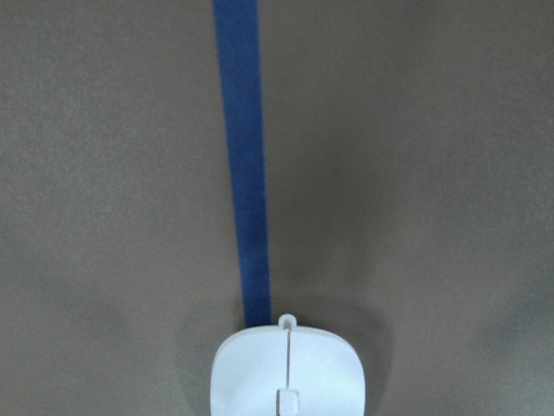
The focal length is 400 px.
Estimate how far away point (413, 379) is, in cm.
16.8
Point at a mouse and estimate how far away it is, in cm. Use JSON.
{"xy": [286, 368], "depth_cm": 13.8}
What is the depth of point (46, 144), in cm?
11.2
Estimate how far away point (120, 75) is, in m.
0.10
